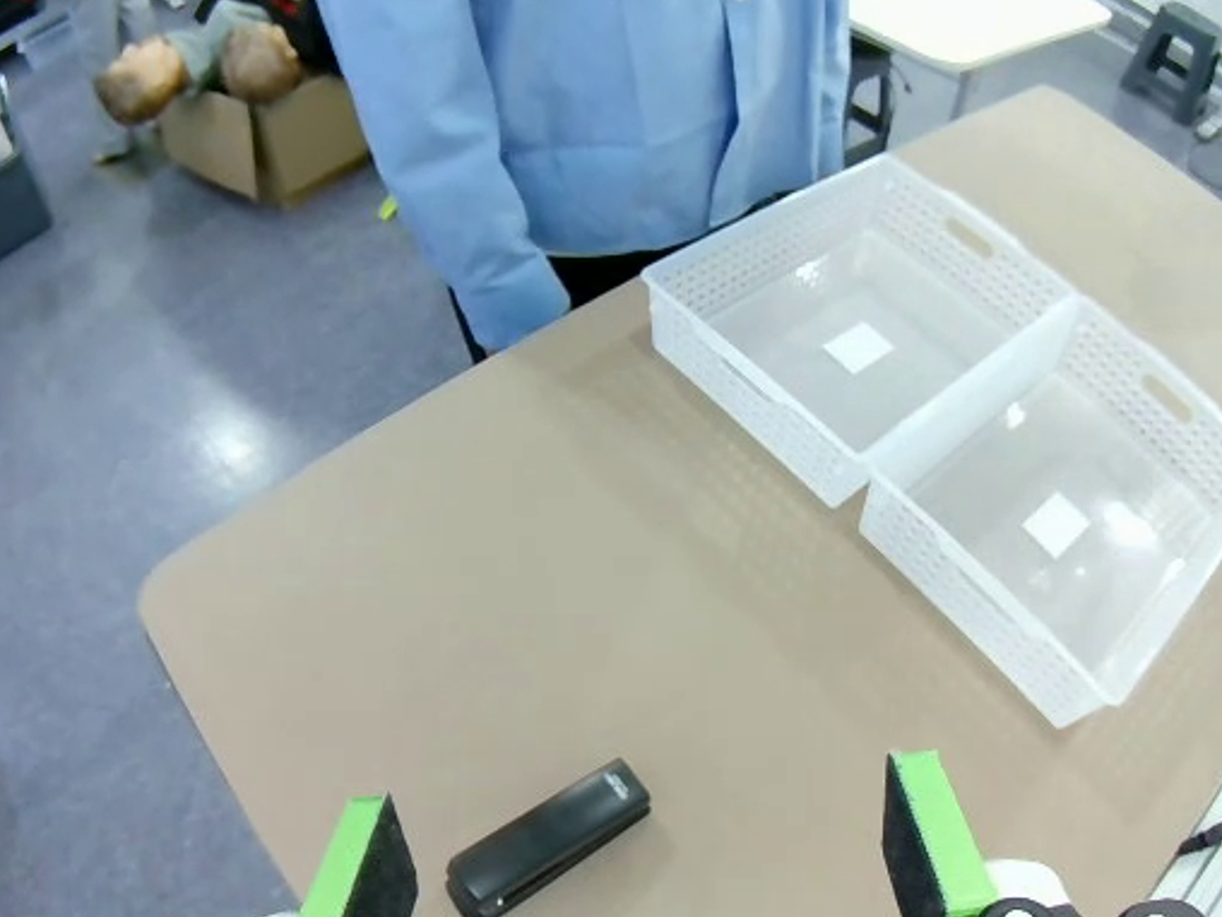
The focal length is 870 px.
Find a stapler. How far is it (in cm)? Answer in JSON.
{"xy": [554, 843], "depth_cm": 43.4}
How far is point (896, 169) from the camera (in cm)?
67.8
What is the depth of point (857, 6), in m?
1.024
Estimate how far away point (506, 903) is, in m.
0.434
